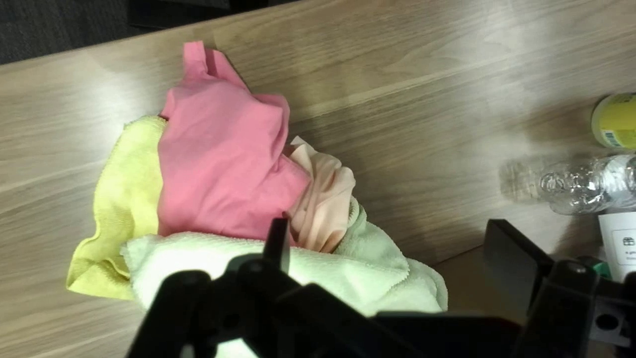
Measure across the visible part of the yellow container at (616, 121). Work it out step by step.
Physical size ≈ 6.6 cm
Opposite edges: (613, 94), (613, 148)
Size in pixels = 148 − 94 = 54 px
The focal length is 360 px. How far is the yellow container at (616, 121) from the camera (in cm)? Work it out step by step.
Distance from the camera = focal length × physical size ÷ size in pixels = 360 × 6.6 ÷ 54 = 44.0 cm
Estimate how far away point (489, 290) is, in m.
0.389
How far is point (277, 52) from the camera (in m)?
0.386
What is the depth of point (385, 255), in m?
0.284
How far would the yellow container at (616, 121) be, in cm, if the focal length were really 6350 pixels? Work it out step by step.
Distance from the camera = focal length × physical size ÷ size in pixels = 6350 × 6.6 ÷ 54 = 776.1 cm
